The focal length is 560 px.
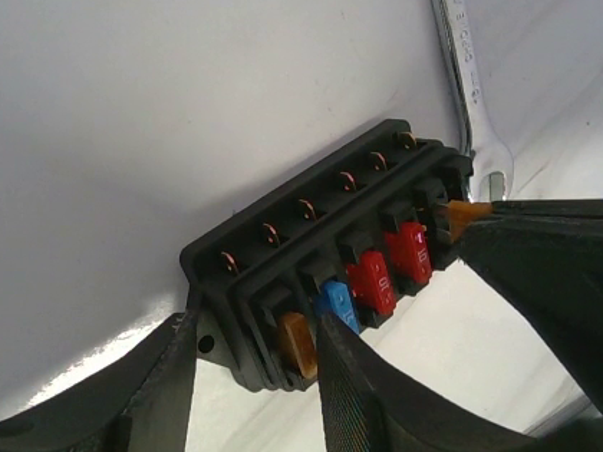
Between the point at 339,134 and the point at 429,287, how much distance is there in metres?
0.084

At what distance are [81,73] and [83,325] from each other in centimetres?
6.4

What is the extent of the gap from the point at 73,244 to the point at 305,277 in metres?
0.061

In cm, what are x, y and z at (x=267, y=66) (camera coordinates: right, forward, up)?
(-1.0, 16.8, 4.7)

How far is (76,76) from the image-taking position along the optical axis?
0.436ft

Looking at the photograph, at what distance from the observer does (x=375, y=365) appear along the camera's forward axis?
0.105 metres

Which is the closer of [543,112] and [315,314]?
[315,314]

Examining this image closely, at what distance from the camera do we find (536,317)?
16.0cm

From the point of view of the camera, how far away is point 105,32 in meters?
0.136

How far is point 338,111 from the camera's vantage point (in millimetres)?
188

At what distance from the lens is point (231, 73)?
0.160m

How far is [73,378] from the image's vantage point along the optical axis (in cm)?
14.3

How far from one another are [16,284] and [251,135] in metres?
0.078

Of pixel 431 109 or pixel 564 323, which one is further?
pixel 431 109

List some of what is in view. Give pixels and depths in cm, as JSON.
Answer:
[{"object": "black fuse box", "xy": [348, 226], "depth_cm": 16.2}]

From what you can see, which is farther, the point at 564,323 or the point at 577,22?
the point at 577,22

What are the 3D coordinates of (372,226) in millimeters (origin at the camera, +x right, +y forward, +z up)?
(21, 169, 0)

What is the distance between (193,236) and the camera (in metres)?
0.161
